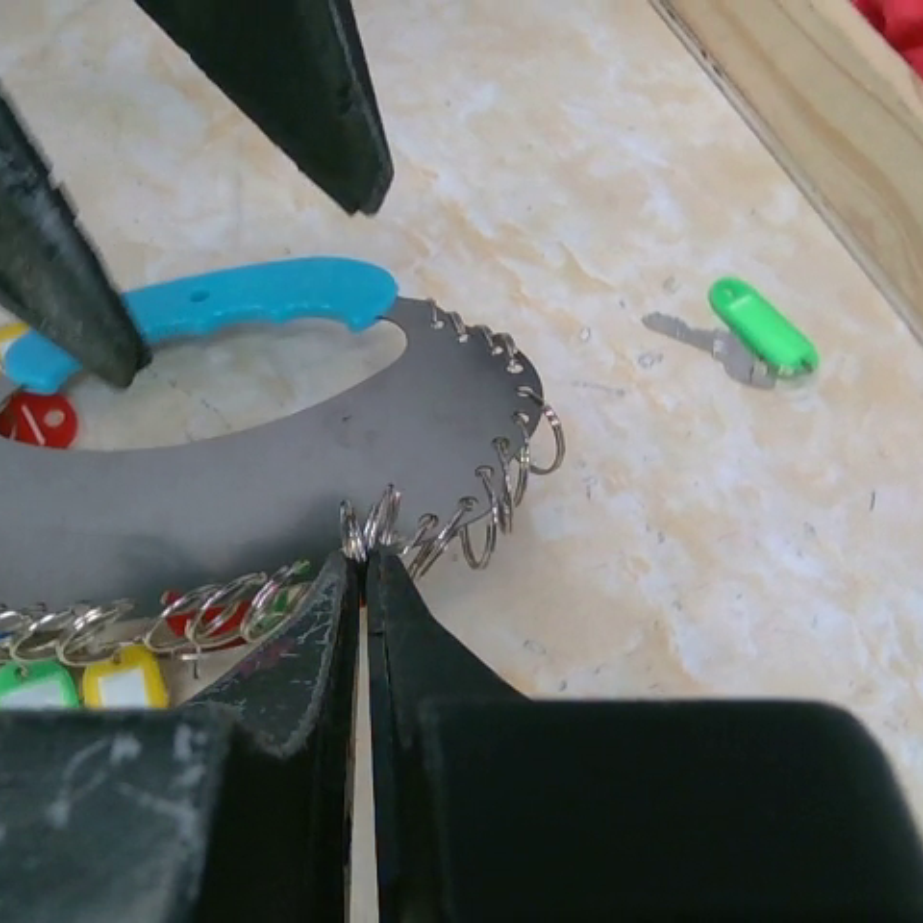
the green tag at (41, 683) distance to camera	17 cm.
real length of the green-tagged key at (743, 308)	5 cm.
